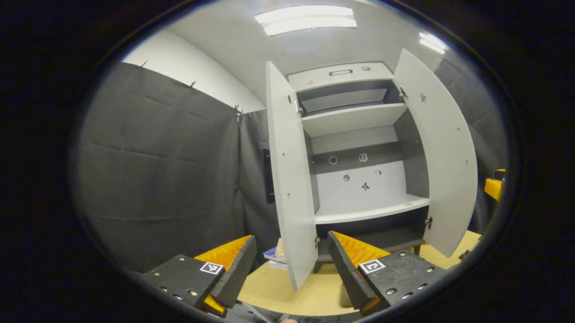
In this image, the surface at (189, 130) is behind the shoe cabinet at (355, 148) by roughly 17.1 centimetres.
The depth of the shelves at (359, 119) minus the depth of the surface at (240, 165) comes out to -73.6 centimetres.
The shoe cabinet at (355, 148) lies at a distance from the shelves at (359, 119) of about 21.0 centimetres.
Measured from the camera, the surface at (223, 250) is 10.3 centimetres away.
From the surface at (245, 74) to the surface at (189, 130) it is 222.1 centimetres.
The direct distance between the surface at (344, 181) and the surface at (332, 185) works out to 7.5 centimetres.
